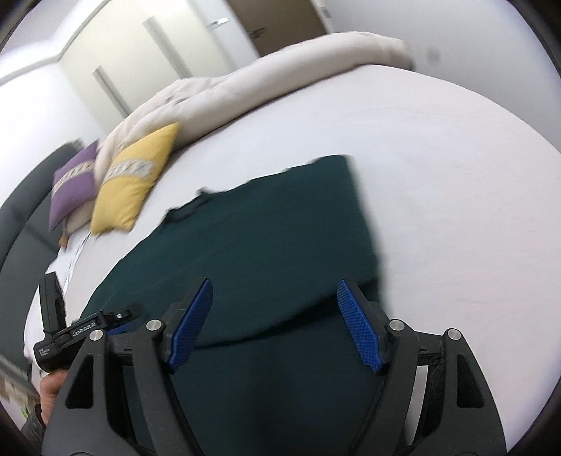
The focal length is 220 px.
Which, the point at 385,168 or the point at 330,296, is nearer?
the point at 330,296

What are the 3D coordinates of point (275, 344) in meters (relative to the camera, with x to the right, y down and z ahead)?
(-0.001, 0.091, 0.158)

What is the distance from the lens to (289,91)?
60.6 cm

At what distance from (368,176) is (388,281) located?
14.5 centimetres

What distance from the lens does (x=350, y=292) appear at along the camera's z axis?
0.101 m

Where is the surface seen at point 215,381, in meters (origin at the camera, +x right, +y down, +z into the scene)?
(-0.053, 0.131, 0.151)

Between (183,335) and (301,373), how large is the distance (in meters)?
0.106

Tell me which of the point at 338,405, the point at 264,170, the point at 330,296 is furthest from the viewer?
the point at 264,170

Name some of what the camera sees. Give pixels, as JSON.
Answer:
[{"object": "sweater", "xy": [267, 228]}, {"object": "purple cushion", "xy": [73, 182]}]

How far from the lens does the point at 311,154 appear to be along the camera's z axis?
1.131 ft

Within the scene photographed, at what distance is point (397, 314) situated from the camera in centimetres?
14.9

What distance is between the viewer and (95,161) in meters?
0.801

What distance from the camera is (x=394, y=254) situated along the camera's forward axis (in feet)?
0.603

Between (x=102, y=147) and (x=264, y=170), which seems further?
(x=102, y=147)

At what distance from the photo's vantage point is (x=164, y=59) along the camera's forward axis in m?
1.437

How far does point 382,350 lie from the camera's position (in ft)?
0.207

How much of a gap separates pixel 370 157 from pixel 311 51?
0.515 meters
